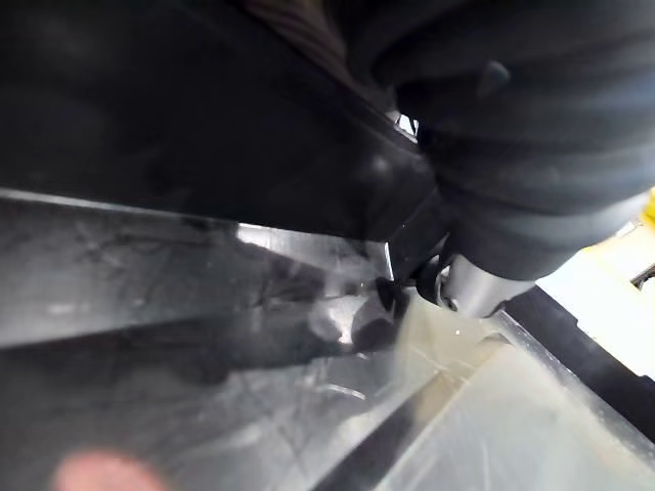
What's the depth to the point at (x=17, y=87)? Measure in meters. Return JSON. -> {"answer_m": 0.130}
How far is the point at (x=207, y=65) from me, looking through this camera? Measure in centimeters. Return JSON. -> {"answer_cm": 15.3}
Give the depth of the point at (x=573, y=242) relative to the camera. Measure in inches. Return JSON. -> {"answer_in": 6.1}
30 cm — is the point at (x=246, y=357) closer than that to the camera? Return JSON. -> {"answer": true}
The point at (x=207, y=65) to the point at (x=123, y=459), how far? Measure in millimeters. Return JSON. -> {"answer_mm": 179}
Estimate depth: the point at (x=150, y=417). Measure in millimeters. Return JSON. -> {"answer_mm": 147}
